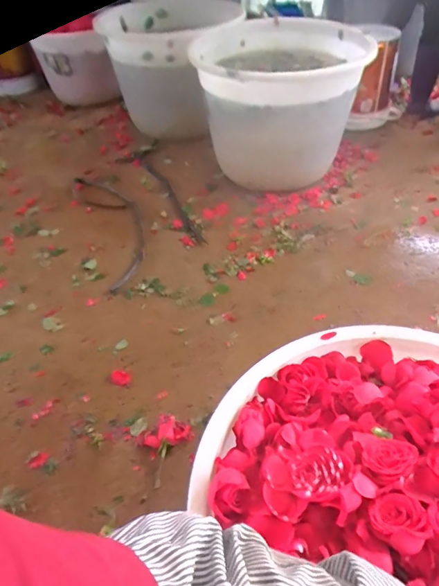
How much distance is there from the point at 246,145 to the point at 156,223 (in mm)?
385

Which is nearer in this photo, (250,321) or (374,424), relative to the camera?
(374,424)

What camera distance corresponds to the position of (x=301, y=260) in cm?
132.7

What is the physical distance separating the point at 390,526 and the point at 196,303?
2.758 feet

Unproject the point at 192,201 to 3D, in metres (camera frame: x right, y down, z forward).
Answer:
(-0.094, -0.315, 1.477)

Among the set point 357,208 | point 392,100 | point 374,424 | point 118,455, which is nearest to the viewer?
point 374,424

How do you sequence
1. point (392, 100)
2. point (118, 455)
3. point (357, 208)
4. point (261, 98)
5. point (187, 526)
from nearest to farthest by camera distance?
point (187, 526)
point (118, 455)
point (261, 98)
point (357, 208)
point (392, 100)

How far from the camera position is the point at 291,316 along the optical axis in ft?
3.878

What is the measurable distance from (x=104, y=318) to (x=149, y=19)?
119.2 cm

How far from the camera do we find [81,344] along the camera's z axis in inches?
44.39

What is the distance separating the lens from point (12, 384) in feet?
3.474

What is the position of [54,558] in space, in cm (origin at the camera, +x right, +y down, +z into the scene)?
(-8.0, 12.9, 20.8)

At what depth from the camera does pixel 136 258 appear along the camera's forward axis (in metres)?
1.329

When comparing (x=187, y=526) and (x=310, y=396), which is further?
(x=310, y=396)

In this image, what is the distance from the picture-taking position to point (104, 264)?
52.06 inches

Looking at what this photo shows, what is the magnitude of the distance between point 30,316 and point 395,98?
1.787 meters

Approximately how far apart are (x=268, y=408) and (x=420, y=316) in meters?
0.721

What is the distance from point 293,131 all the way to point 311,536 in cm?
104.8

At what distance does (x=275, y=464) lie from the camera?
1.693 ft

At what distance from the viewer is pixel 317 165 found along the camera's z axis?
1.456 m

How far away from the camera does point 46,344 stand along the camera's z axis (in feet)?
3.751

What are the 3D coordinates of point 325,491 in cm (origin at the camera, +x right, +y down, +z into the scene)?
(11.6, 21.8, 47.2)

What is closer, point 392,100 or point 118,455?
point 118,455
